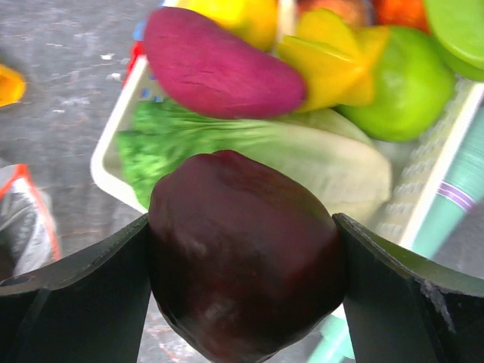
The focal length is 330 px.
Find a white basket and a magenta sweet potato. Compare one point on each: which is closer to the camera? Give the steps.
White basket: at (396, 222), depth ≈ 20.6 cm
Magenta sweet potato: at (223, 79), depth ≈ 16.3 cm
Depths: 16.3 < 20.6
Closer: magenta sweet potato
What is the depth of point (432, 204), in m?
0.222
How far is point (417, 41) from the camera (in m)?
0.198
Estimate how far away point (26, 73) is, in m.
0.358
